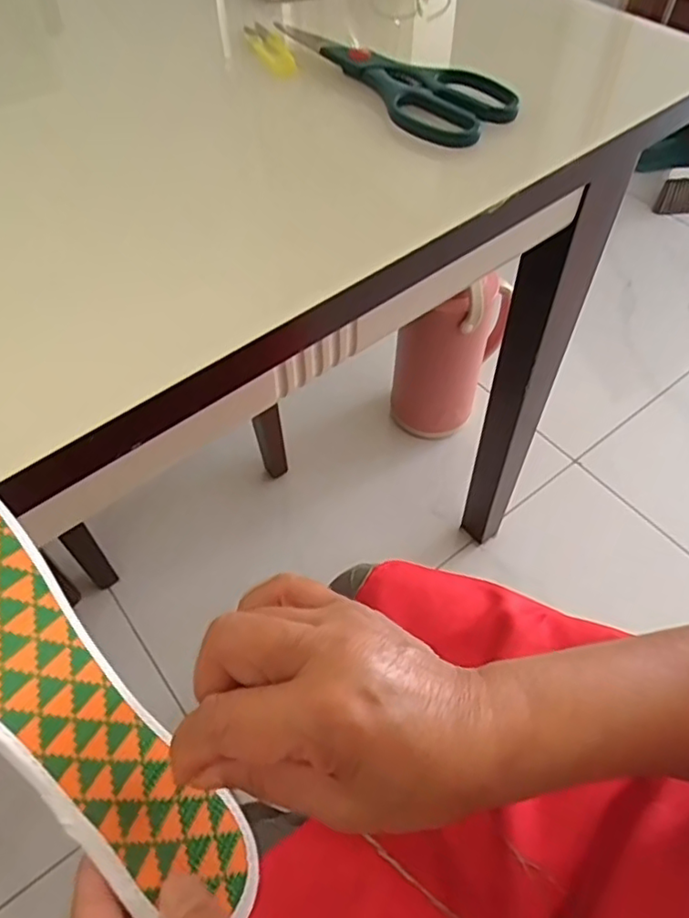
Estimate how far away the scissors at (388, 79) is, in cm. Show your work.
Edge pixels: (280, 31), (513, 92)
Real span across the line of sight ~ 16.6 cm
Span in pixels = sqrt((513 - 280)**2 + (92 - 31)**2) = 241 px
Focal length ~ 620 px
Distance = focal length * real span / span in pixels = 620 * 16.6 / 241 = 42.7 cm
